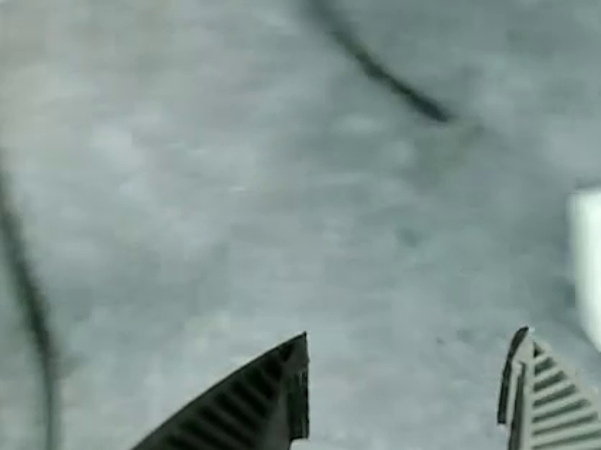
[request] How far away does point (337, 167) sit from the point where this was shot in cm?
[reply] Approximately 19.4 cm.
[request] Camera distance of point (413, 344) in cm?
[reply] Roughly 20.9 cm from the viewpoint.
[request] So which is further, point (0, 419) or point (101, 122)?
[reply] Point (0, 419) sits farther back.
[request] For this image, determine the depth of point (314, 229). Give it in cm.
[reply] 20.1 cm or so.
